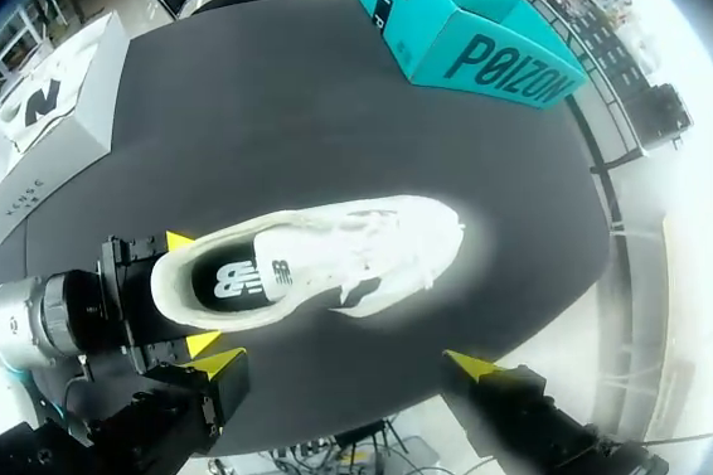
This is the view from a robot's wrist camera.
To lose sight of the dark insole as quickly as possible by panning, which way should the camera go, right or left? right
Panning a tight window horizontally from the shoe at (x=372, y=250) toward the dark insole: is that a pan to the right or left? left
